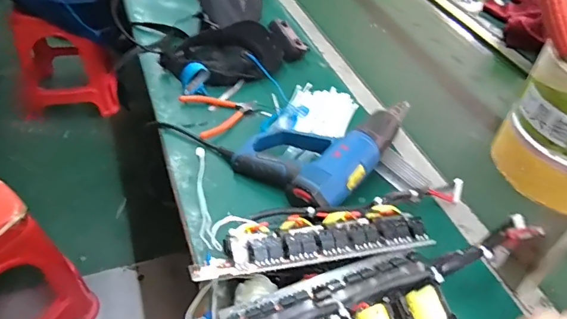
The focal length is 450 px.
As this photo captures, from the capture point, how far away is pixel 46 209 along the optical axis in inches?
60.77

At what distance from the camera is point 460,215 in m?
0.724

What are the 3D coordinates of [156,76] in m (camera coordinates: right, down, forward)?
(-0.257, -0.168, 0.919)

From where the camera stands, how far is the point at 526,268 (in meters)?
0.605

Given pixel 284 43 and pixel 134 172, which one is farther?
pixel 134 172

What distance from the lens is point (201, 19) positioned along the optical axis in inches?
40.90

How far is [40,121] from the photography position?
181.1cm

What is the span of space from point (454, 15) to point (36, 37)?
1429 millimetres

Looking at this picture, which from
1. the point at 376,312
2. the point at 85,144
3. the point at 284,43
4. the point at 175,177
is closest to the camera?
the point at 376,312

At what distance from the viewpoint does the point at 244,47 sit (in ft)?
3.333

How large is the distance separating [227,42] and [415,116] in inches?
19.95

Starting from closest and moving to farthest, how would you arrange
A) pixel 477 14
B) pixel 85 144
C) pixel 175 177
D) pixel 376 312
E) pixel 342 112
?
1. pixel 376 312
2. pixel 175 177
3. pixel 342 112
4. pixel 477 14
5. pixel 85 144

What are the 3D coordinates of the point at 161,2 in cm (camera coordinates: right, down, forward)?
(-31.4, -40.6, 116.7)

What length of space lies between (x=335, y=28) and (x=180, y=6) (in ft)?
1.323

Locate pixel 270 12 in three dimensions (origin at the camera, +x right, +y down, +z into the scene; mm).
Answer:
(-31, -360, 1107)

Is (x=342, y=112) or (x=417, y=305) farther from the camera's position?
(x=342, y=112)

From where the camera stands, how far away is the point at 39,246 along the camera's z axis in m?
1.034

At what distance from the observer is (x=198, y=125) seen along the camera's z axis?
0.842m

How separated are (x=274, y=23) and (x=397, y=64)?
1.098 feet

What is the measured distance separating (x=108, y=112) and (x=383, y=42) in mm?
1285

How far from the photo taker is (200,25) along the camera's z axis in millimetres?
1060

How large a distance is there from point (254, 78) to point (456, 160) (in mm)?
545
